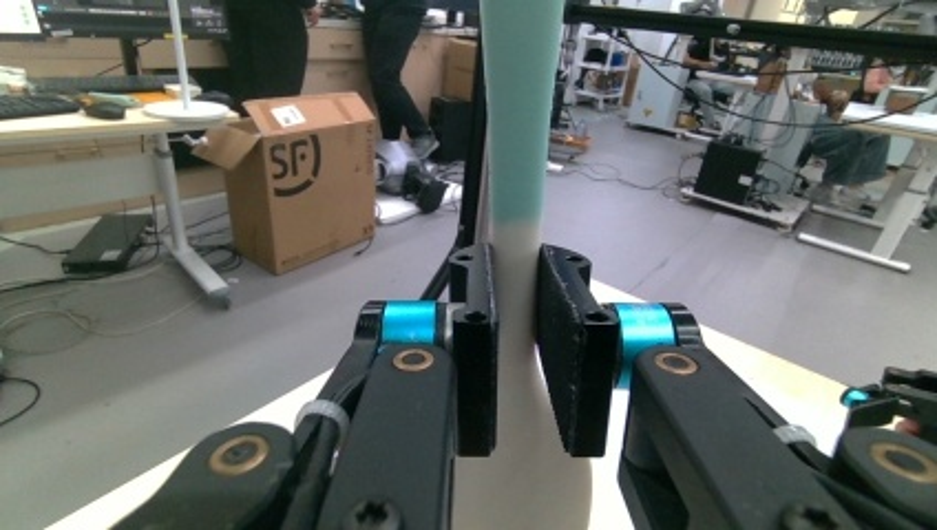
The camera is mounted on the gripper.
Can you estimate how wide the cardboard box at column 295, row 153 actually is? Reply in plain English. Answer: Close to 2.0 feet.
